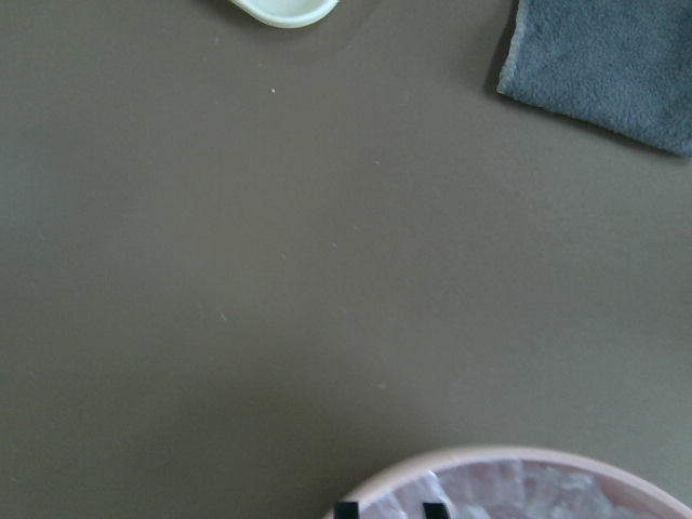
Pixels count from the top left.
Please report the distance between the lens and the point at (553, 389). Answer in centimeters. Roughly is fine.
The camera is 27cm from the point at (553, 389).
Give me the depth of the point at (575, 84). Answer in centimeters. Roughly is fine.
It's roughly 28cm from the lens.
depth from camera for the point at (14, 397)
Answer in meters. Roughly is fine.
It's about 0.27m away.
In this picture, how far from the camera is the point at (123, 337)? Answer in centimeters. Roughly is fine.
The depth is 28cm.
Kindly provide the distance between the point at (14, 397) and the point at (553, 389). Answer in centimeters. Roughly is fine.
~30cm
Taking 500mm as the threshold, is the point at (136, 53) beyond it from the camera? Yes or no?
No.
